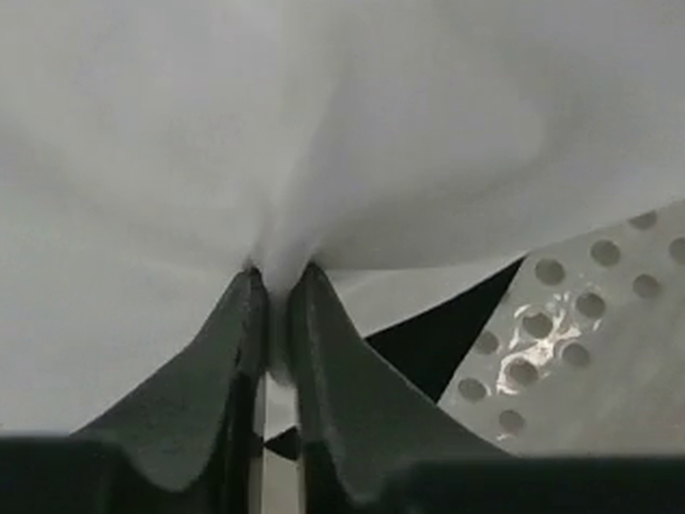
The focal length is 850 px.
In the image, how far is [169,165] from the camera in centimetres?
14.2

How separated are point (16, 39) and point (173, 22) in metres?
0.03

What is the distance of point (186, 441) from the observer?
0.08 meters

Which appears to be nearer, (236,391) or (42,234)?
(236,391)

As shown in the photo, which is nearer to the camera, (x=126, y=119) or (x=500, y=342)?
(x=126, y=119)

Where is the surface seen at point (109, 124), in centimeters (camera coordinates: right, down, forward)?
(-3.9, -2.2, 13.9)

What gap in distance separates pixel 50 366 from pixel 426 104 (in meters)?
0.08

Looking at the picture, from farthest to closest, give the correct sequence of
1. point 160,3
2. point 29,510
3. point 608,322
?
point 608,322 → point 160,3 → point 29,510

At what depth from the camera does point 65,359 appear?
153 mm

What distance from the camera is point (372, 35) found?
0.439 ft

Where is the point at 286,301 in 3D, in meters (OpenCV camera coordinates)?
(-0.009, 0.006, 0.128)

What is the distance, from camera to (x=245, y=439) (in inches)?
3.10

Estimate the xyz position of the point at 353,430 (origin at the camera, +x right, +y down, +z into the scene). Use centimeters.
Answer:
(0.1, 1.6, 8.2)

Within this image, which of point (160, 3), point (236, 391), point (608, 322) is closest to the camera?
point (236, 391)

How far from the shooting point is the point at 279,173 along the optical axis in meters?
0.14

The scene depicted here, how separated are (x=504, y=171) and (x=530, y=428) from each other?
3.14 inches

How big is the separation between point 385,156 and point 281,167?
1.7 cm

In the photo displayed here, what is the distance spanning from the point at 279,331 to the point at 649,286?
102 mm

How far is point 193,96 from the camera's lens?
5.40 inches

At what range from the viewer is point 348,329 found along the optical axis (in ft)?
0.38

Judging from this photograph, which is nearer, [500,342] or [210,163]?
[210,163]

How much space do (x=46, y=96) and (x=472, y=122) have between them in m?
0.07

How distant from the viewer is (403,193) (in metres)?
0.14
